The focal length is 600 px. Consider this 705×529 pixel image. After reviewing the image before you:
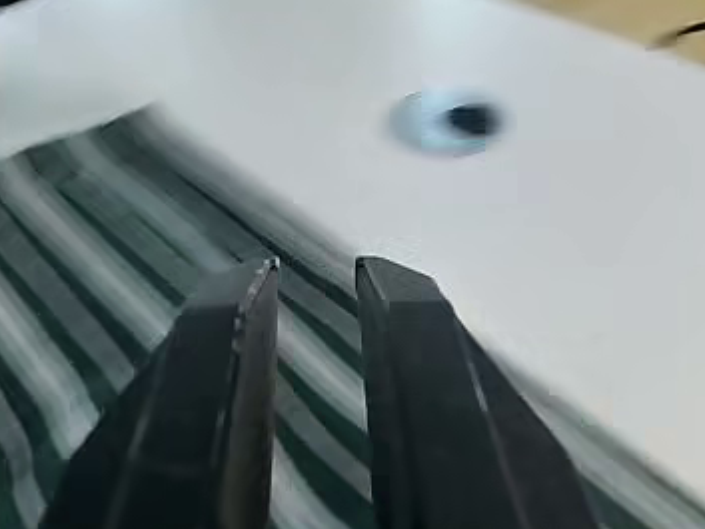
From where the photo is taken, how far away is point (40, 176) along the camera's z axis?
0.289 m

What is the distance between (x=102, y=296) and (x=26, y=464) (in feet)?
0.234

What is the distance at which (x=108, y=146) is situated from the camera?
30.6 cm

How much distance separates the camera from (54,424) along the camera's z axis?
19.3 centimetres

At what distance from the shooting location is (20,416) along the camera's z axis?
0.194 m

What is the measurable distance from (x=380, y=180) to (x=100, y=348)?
0.143 metres

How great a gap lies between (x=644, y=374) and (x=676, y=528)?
5.1 centimetres

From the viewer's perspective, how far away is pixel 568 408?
0.653 ft

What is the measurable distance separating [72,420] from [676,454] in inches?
7.37

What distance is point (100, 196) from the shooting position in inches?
10.92

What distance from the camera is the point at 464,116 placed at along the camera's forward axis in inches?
12.49

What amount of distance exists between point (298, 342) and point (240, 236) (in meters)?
0.063

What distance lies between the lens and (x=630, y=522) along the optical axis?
0.174m

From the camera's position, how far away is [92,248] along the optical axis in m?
0.252

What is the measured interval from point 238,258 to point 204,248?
16 millimetres

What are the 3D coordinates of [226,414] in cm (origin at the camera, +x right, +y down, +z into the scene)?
(-1.3, 1.5, 6.1)

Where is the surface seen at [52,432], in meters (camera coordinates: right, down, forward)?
(-0.098, 0.055, 0.190)

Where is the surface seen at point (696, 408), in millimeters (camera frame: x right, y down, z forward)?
(106, 45, 199)
